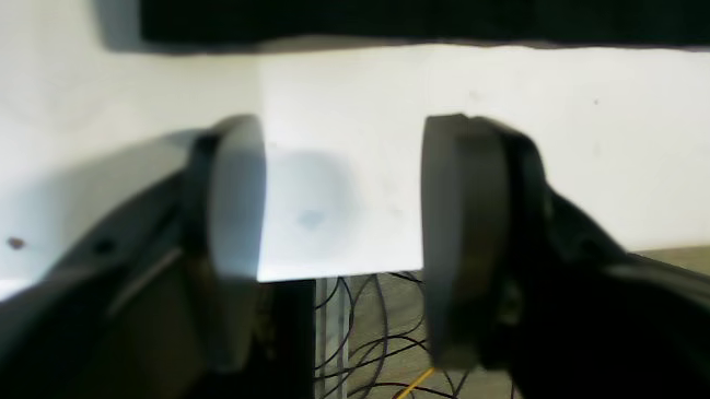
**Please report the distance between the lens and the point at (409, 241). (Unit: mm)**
138 mm

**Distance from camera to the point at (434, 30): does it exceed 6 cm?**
yes

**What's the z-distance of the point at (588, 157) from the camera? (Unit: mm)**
153 mm

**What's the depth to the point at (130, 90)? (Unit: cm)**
11.0 cm

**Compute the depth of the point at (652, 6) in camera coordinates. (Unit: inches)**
6.0 in

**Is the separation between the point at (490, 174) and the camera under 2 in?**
no

